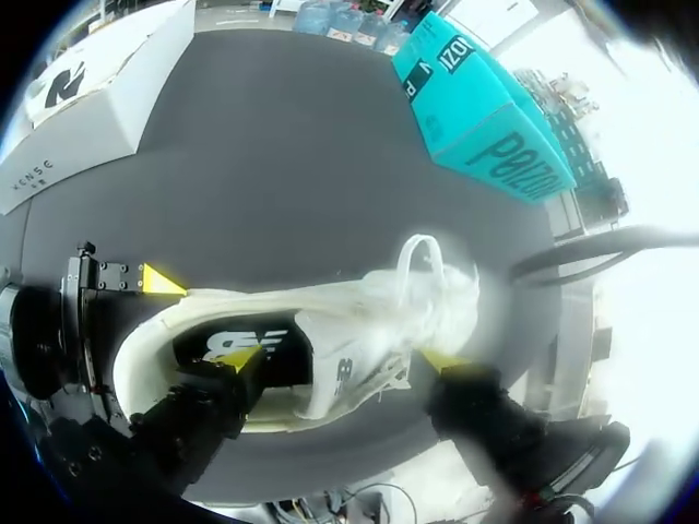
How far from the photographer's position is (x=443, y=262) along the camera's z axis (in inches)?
10.47

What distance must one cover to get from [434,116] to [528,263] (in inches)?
14.06

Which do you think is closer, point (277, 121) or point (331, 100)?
point (277, 121)

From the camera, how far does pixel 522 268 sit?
359 millimetres

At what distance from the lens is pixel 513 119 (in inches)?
6.88

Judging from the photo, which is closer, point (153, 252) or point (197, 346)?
point (197, 346)

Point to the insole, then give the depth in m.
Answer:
[236, 341], 0.136 m

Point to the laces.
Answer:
(438, 289)

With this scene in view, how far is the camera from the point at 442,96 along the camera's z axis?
23.8cm

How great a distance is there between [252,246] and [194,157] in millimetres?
114

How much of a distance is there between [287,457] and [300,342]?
136 mm

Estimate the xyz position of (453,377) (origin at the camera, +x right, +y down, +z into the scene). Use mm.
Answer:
(45, 46, 78)

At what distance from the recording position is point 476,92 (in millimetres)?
185

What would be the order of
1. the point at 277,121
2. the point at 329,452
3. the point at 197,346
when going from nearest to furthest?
1. the point at 197,346
2. the point at 329,452
3. the point at 277,121

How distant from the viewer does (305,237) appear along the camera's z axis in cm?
20.6

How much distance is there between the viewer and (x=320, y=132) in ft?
0.761

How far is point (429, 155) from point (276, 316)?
0.298 meters

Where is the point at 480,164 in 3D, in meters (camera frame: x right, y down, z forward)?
(0.213, -0.155, 0.285)

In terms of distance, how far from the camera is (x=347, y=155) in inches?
9.44
